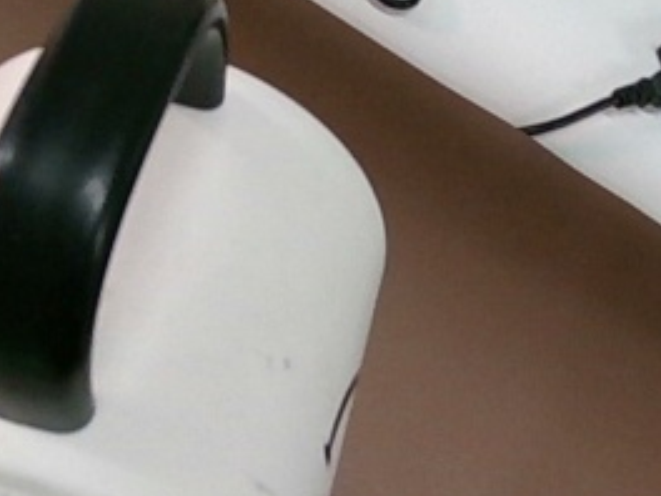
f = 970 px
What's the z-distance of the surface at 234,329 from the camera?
Close to 5.4 inches.

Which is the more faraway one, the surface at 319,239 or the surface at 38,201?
The surface at 319,239 sits farther back.

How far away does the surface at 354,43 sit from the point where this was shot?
21.3 inches, roughly.

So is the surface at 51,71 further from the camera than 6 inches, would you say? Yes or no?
No

